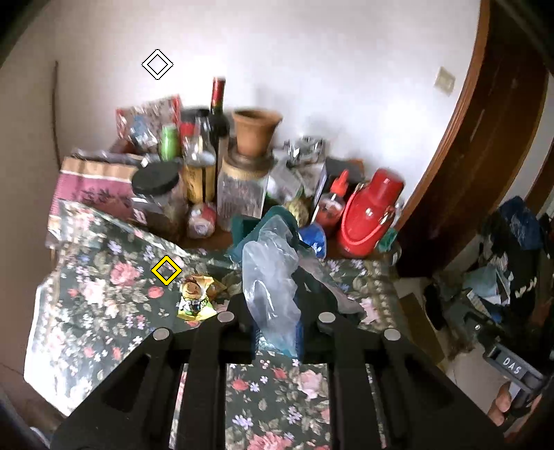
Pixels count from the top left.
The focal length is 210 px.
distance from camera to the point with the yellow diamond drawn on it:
0.345 metres
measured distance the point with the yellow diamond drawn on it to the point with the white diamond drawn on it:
0.559 metres
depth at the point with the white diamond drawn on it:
0.406 metres
